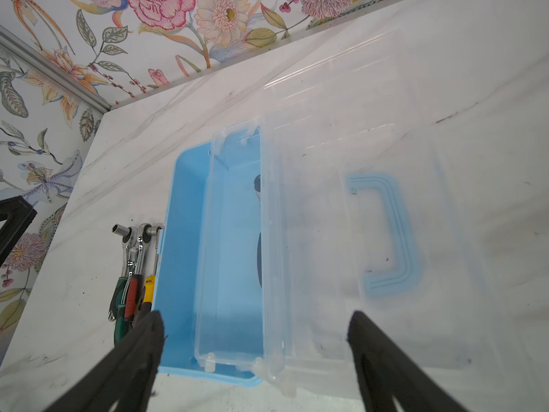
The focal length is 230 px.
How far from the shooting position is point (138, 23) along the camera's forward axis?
1.505ft

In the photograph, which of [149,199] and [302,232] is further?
[149,199]

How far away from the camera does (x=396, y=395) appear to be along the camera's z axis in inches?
2.84

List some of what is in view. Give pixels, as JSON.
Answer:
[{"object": "clear lid", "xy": [344, 213]}]

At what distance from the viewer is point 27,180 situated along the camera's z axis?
1.822 feet

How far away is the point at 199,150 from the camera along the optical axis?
34.1cm

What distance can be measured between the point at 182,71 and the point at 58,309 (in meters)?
0.587

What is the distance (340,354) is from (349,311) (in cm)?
4.0

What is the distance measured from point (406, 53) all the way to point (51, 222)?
89.6 centimetres

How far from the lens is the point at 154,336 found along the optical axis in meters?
0.087

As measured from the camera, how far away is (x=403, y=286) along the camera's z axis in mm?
247

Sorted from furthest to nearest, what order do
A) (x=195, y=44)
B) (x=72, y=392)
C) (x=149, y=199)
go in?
(x=195, y=44)
(x=149, y=199)
(x=72, y=392)

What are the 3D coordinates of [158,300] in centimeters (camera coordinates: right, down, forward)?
(-14.0, 10.6, 27.0)

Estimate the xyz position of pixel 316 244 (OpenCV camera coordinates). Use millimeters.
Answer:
(50, 43, 292)

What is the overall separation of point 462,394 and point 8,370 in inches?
31.03

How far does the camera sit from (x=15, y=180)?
0.535 metres

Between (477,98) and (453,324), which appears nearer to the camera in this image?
(453,324)

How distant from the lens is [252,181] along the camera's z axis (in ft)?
1.174
